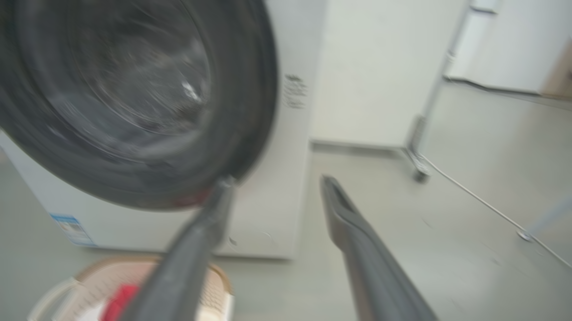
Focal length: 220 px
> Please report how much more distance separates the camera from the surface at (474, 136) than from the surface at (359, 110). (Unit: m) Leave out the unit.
0.423
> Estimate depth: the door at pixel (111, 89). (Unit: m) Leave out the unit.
0.387
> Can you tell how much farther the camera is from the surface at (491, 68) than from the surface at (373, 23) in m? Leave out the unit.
1.904
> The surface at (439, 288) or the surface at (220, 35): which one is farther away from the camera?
surface at (439, 288)
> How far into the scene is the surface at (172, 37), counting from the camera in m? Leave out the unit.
0.338
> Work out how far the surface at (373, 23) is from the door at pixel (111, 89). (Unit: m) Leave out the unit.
0.876
